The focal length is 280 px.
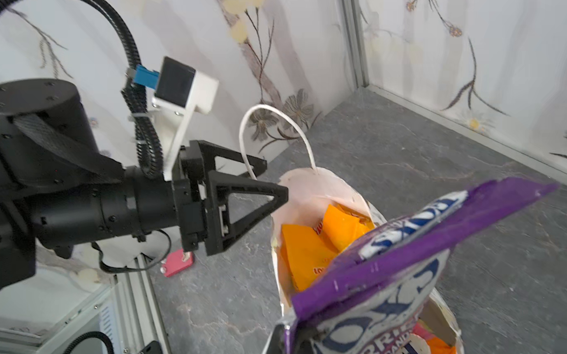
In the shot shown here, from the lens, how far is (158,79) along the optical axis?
22.5cm

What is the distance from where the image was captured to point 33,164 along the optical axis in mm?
194

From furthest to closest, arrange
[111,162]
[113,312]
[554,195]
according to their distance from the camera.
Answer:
[113,312], [554,195], [111,162]

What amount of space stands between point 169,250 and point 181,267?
5.9 centimetres

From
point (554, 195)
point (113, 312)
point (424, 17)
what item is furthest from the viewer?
point (113, 312)

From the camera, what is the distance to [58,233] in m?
0.230

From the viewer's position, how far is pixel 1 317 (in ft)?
1.938

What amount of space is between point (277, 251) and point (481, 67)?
0.490m

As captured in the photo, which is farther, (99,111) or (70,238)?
(99,111)

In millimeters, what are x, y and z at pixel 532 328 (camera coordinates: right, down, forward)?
(337, 192, 366)

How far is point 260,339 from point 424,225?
0.473 meters

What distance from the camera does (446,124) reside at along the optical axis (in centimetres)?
60.3

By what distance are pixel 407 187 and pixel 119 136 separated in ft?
1.866

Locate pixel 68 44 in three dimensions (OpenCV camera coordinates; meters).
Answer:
(-0.332, -0.192, 0.441)

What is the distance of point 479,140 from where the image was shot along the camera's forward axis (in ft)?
1.807

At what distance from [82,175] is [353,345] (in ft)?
0.725

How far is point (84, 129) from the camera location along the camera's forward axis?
0.211m

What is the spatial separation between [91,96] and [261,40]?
337mm

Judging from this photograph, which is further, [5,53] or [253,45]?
[253,45]

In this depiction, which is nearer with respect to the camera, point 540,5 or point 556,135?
point 540,5

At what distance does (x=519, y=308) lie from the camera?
1.257ft

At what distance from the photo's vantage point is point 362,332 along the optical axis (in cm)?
9.0

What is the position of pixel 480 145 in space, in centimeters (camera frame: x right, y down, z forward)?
(38.8, -5.8, 54.2)
